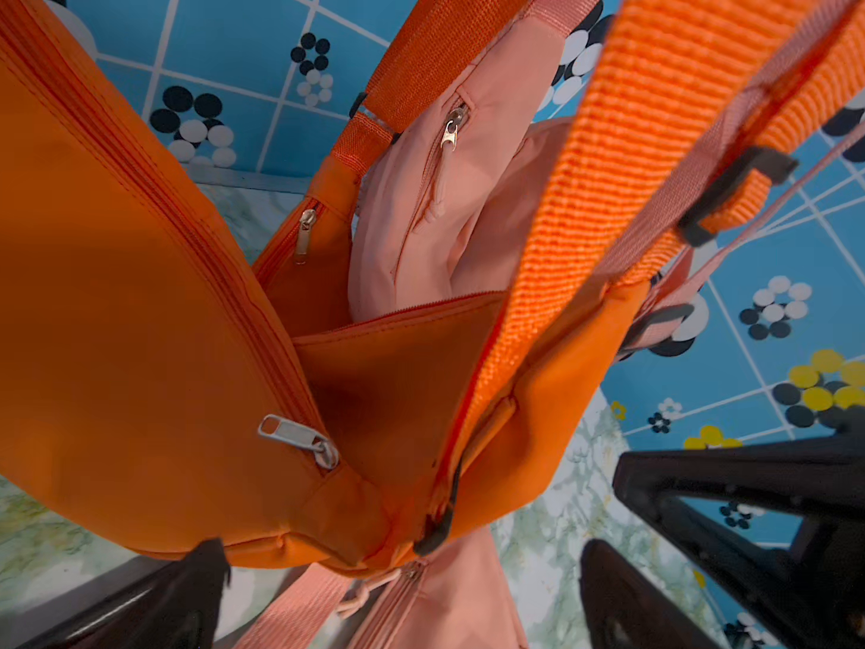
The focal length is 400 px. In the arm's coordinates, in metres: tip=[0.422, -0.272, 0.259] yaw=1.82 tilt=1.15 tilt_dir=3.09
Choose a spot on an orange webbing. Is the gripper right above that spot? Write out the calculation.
Orange webbing: at (687, 50)
Where the gripper would land: (195, 602)
Gap right in the picture ≈ -0.010 m (measured in the arm's xy plane; from this camera angle, the point appears right of the landing spot)
Gap up in the picture ≈ 0.051 m
Picture right, in the arm's axes = (cos(yaw), sin(yaw)) = (cos(1.82), sin(1.82)) = (-0.247, 0.969)
Picture up, in the arm's axes = (-sin(yaw), cos(yaw)) = (-0.969, -0.247)
Move = gap right * picture right + gap up * picture up = -0.010 * (-0.247, 0.969) + 0.051 * (-0.969, -0.247) = (-0.047, -0.022) m
Target = tip + move = (0.422, -0.272) + (-0.047, -0.022) = (0.375, -0.294) m
Length of the move = sqrt((-0.047)^2 + (-0.022)^2) = 0.052 m
Lined up (within 0.02 m)? 0.052 >= 0.02, so no
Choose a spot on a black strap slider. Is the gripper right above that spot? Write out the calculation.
Black strap slider: at (766, 159)
Where the gripper would land: (195, 602)
Gap right in the picture ≈ 0.035 m
Gap up in the picture ≈ 0.063 m
Picture right, in the arm's axes = (cos(yaw), sin(yaw)) = (cos(1.82), sin(1.82)) = (-0.247, 0.969)
Picture up, in the arm's axes = (-sin(yaw), cos(yaw)) = (-0.969, -0.247)
Move = gap right * picture right + gap up * picture up = 0.035 * (-0.247, 0.969) + 0.063 * (-0.969, -0.247) = (-0.070, 0.018) m
Target = tip + move = (0.422, -0.272) + (-0.070, 0.018) = (0.352, -0.254) m
Length of the move = sqrt((-0.070)^2 + 0.018^2) = 0.072 m
Lined up (within 0.02 m)? 0.072 >= 0.02, so no
